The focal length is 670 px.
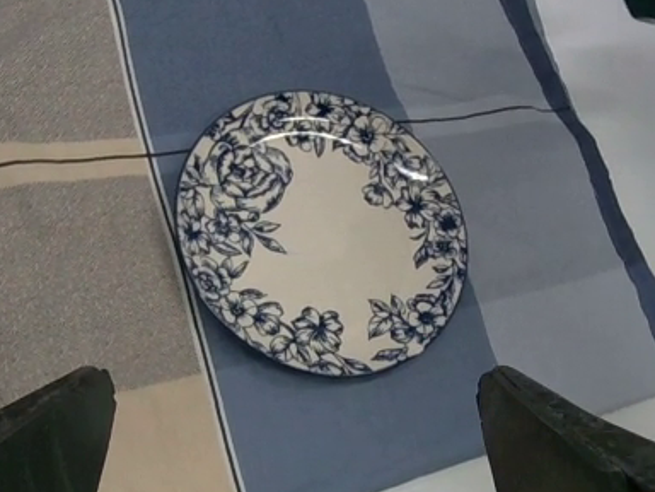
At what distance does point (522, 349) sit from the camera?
0.50 metres

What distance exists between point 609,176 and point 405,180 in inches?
8.17

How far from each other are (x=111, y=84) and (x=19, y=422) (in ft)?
1.32

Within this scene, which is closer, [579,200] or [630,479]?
[630,479]

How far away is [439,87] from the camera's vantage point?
571mm

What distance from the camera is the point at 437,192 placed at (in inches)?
20.24

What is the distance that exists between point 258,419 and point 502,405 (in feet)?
1.00

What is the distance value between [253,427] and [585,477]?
1.131ft

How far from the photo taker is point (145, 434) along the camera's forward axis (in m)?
0.39

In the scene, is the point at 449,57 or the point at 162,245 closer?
the point at 162,245

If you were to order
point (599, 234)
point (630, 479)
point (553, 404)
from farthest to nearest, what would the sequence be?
point (599, 234) > point (553, 404) > point (630, 479)

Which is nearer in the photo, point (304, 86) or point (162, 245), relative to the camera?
point (162, 245)

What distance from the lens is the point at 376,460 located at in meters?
0.43

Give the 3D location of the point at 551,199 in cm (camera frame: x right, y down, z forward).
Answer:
(18.8, -3.9, 56.5)

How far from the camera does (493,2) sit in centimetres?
63.4

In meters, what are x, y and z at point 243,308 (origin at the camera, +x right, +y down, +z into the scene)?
(-0.055, 0.041, 0.435)

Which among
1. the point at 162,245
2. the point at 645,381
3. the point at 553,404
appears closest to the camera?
the point at 553,404

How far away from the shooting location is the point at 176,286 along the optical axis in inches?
17.03

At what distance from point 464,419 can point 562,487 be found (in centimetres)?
37.9

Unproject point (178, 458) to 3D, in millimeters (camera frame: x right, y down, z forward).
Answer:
(-90, 129, 393)

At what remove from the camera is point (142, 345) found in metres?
0.41

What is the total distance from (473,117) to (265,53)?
0.18 m

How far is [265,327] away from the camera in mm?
435
